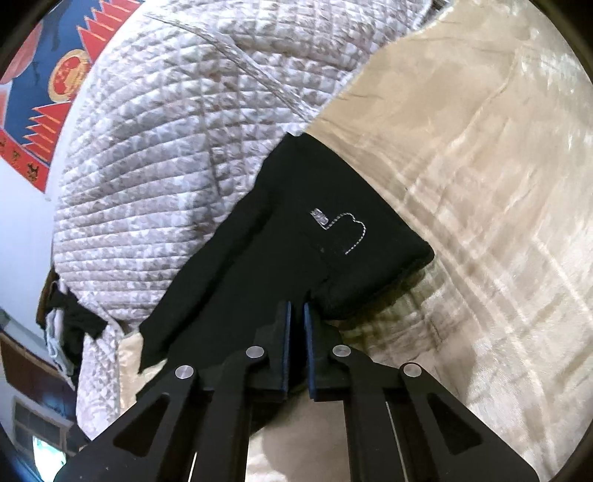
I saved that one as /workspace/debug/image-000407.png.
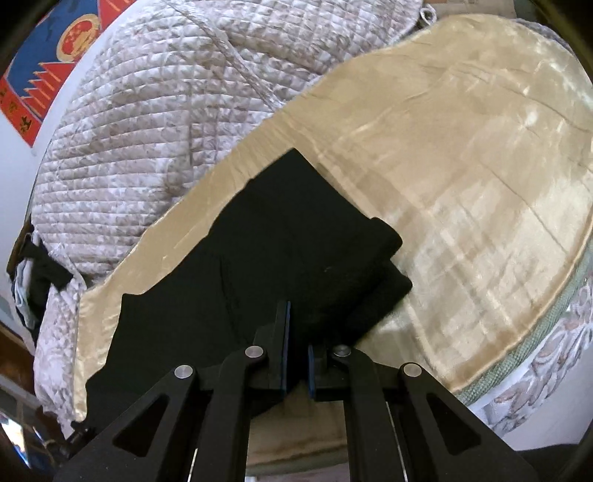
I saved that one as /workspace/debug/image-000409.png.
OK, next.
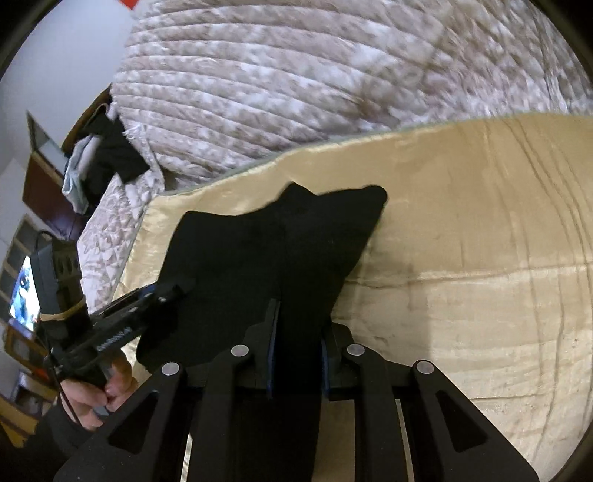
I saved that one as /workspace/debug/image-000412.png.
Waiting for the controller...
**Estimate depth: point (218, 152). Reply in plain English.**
Looking through the camera, point (218, 152) is about 14.7 in away.

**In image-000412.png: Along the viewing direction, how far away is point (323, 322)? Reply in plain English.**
The range from the camera to point (323, 322) is 4.3 in.

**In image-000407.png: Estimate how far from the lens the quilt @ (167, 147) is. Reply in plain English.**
From where the picture was taken, the quilt @ (167, 147) is about 13.1 in away.

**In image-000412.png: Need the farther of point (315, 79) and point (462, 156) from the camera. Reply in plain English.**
Comparing how far point (315, 79) and point (462, 156) are from the camera, the farther is point (315, 79).

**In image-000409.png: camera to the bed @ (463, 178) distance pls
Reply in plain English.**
From the lens, the bed @ (463, 178) is about 4.2 in away.

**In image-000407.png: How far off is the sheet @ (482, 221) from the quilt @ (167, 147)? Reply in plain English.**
The segment joining the quilt @ (167, 147) and the sheet @ (482, 221) has a length of 17.3 in.

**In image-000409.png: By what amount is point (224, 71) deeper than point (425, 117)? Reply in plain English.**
Compared with point (425, 117), point (224, 71) is farther from the lens by 7.5 in.

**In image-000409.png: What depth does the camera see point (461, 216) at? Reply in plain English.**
From the lens, point (461, 216) is about 4.0 in away.

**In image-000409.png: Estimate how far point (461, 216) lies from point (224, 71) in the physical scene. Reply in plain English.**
The segment joining point (224, 71) and point (461, 216) has a length of 19.0 in.

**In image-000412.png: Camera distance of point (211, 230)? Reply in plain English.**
Measured from the camera, point (211, 230) is 8.6 in away.

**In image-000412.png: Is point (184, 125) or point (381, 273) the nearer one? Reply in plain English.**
For point (184, 125) versus point (381, 273), closer to the camera is point (381, 273).

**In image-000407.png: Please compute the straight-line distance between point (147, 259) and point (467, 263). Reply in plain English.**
The real-world distance between point (147, 259) and point (467, 263) is approximately 22.1 in.

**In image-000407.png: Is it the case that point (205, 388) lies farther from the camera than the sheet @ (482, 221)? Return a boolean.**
False

